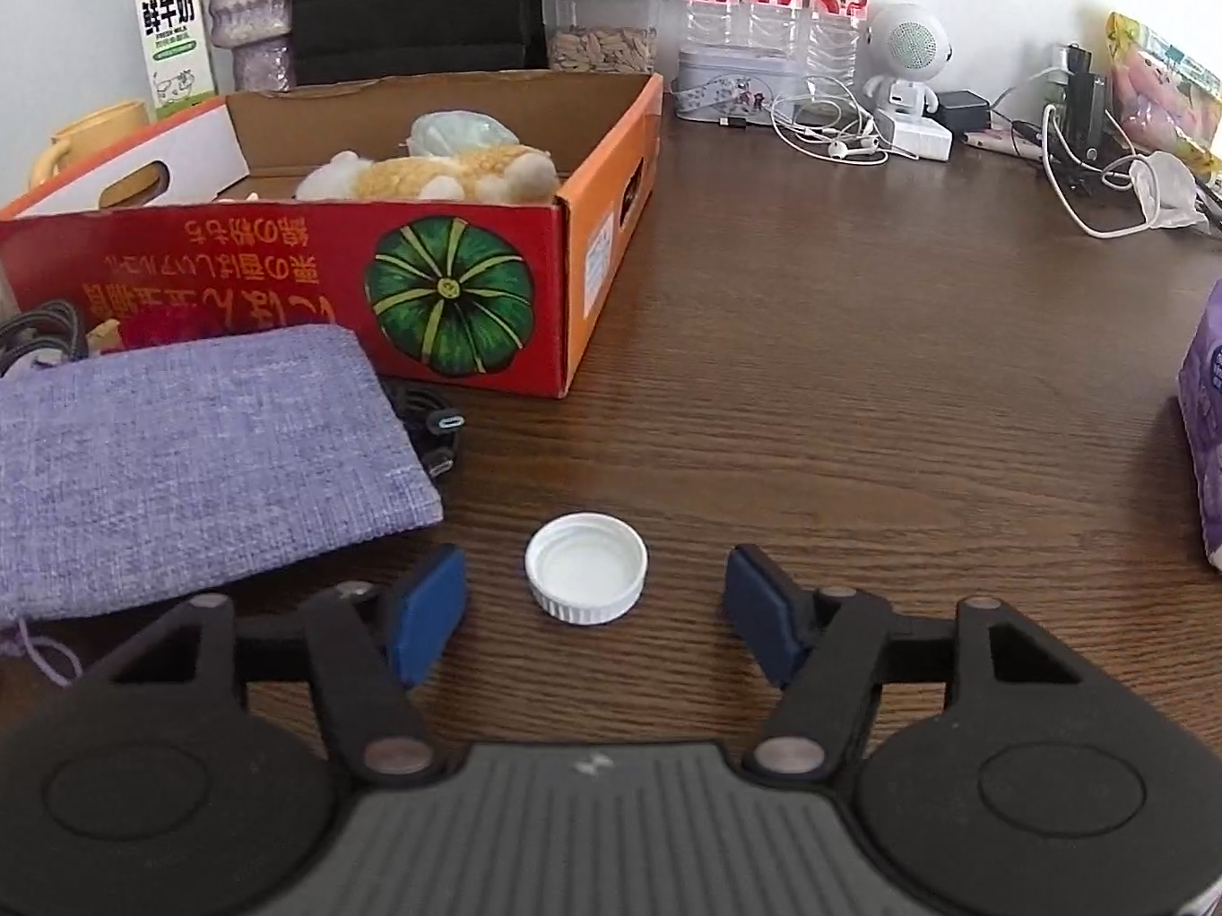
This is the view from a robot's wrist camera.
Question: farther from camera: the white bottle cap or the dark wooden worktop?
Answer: The dark wooden worktop.

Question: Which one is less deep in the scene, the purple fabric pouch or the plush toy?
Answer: The purple fabric pouch.

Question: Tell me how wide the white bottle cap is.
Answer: 3.0cm.

